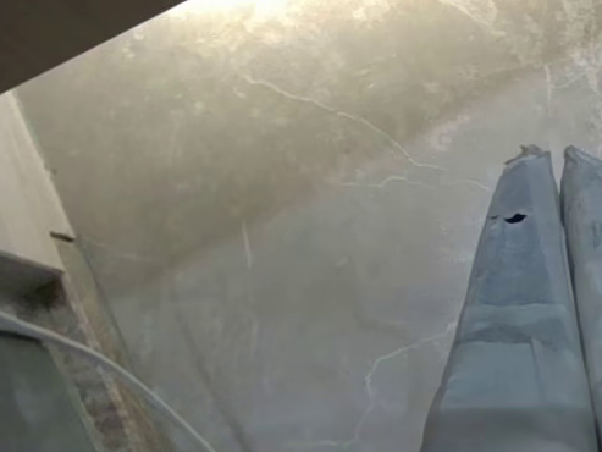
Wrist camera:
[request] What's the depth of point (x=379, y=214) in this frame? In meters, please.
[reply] Roughly 0.659 m
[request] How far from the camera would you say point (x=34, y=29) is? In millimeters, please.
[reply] Roughly 484 mm
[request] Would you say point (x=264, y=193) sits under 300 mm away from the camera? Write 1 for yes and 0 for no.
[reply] 0
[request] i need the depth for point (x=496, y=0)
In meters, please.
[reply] Roughly 0.679 m
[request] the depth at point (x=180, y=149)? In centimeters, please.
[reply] Roughly 71.7 cm
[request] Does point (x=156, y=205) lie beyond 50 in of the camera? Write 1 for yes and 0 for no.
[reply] 0
